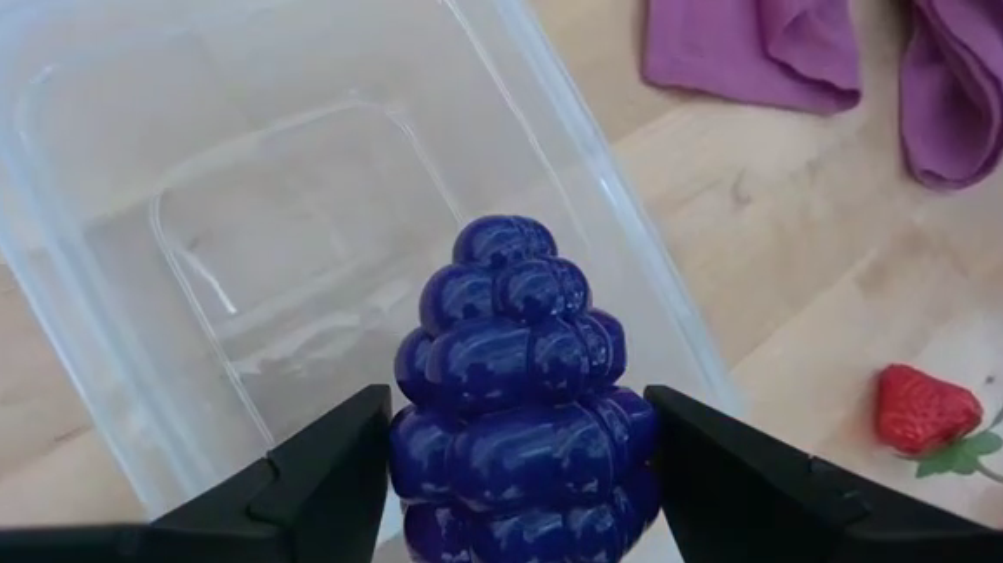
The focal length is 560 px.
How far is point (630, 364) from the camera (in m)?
0.20
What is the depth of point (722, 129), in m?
0.23
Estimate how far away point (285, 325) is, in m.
0.16
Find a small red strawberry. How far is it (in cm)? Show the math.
Pixel: (927, 409)
Endpoints: (907, 454), (937, 378)
Apparent size = sqrt((937 - 907)^2 + (454 - 378)^2) = 82 px
True size ≈ 3.1 cm
Depth = focal length * true size / apparent size = 560 * 3.1 / 82 = 21.2 cm
